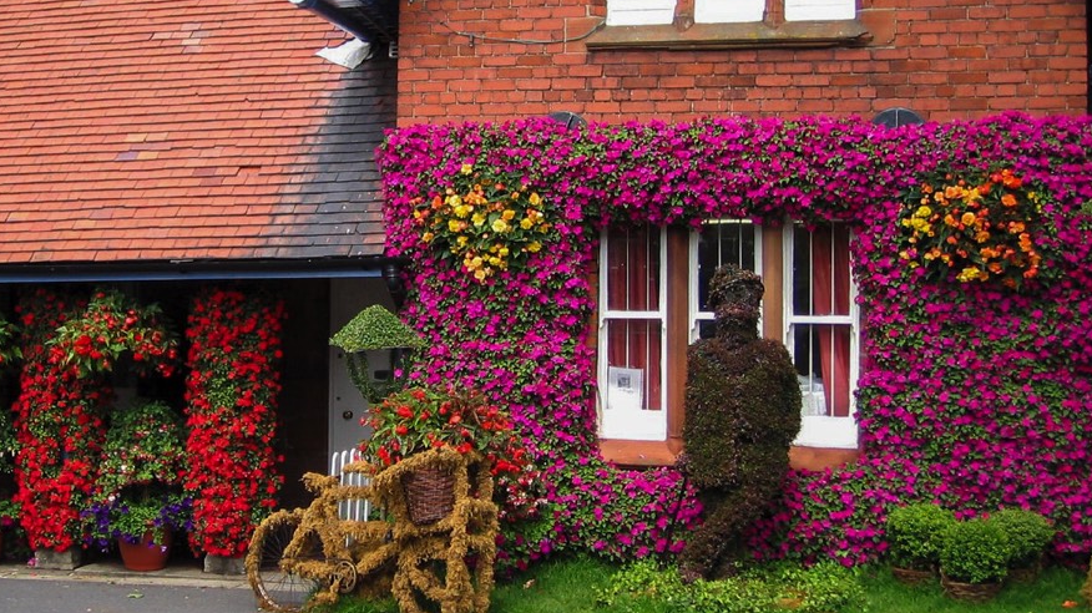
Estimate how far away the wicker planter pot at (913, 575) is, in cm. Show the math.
Edges: (891, 572), (936, 577)
Real size ≈ 30.3 cm
Apparent size = √((936 − 891)² + (577 − 572)²) = 45 px
Focal length ≈ 1390 px
Depth = focal length × real size / apparent size = 1390 × 30.3 / 45 = 935.9 cm
